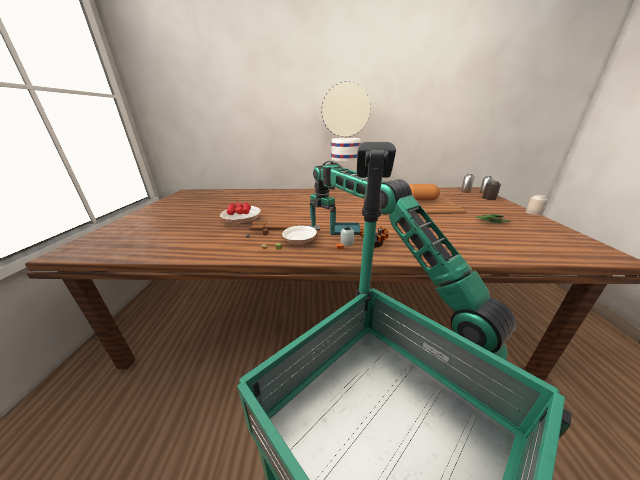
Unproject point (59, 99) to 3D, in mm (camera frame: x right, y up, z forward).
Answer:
(-1756, 947, 1607)

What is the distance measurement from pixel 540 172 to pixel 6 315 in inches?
166.80

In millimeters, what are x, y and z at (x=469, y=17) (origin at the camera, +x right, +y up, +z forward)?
(1158, 1724, 1847)

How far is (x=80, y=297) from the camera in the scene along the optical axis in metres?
1.327

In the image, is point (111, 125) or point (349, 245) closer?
point (349, 245)

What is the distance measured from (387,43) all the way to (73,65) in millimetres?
2340

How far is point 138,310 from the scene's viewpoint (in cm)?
211.8

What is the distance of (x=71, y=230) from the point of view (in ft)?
5.656

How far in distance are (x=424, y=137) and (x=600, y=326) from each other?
6.809 feet

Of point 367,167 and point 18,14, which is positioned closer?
point 367,167

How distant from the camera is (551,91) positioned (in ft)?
6.694

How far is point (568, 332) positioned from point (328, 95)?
221.9 centimetres

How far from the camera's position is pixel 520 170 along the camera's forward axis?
2.339 metres

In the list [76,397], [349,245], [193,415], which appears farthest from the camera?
[76,397]

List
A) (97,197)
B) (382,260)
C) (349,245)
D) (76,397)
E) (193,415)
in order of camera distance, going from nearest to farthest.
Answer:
(382,260) → (349,245) → (193,415) → (76,397) → (97,197)

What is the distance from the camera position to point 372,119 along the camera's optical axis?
218.8cm

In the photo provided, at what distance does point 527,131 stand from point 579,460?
2392mm

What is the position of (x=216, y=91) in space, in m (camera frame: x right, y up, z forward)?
(-0.927, 1.330, 2.135)

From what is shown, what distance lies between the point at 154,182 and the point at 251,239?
191.0 cm

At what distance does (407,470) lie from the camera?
19.08 inches

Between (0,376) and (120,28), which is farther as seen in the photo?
(120,28)

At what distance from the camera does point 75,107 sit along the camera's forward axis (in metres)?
1.707

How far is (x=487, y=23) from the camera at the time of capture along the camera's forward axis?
1.859 m
